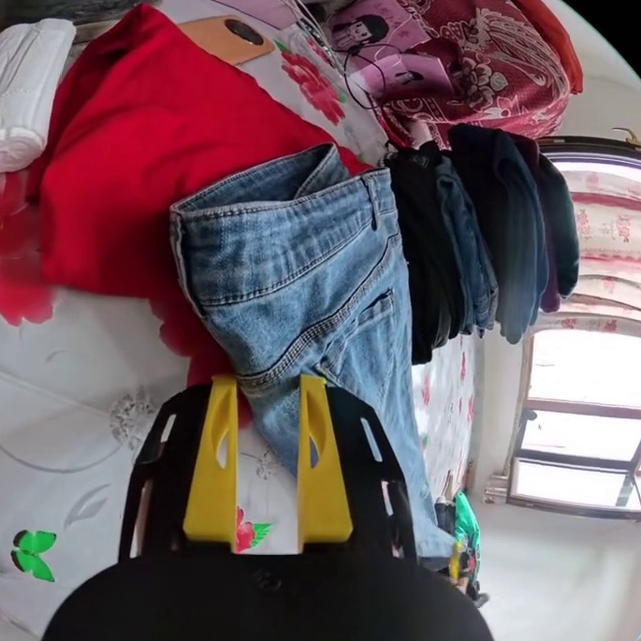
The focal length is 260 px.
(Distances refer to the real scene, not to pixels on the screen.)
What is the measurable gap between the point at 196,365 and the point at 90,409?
0.066m

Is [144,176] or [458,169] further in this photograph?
[458,169]

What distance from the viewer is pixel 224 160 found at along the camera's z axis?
0.150 m

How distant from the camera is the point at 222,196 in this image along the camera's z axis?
0.144 metres

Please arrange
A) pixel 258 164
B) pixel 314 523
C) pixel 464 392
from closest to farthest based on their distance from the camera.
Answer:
pixel 314 523, pixel 258 164, pixel 464 392

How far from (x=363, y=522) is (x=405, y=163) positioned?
421mm

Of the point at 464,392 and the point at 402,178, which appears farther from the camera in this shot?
the point at 464,392

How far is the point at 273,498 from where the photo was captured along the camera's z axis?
18.2cm

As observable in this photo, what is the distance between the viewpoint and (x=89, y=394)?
9.2cm

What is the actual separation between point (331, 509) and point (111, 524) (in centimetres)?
12.9

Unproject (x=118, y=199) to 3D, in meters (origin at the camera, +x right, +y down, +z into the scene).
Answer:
(-0.092, -0.064, 0.097)

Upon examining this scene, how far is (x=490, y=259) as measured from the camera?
0.407 meters

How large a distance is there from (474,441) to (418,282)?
83.57 inches

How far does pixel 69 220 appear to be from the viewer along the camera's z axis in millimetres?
76

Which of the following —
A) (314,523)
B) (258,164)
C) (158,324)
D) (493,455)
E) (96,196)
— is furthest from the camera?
(493,455)

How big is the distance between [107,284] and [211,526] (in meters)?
0.118

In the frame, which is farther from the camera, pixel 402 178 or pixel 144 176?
pixel 402 178

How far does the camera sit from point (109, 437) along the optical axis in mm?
95

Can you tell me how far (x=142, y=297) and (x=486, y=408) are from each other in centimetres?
222.9

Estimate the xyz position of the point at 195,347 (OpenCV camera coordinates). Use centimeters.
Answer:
(-7.3, 1.4, 14.3)

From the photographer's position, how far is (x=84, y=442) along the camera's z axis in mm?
84

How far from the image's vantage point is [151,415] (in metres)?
0.116

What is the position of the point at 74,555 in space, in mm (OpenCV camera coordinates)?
(-125, 117, 57)
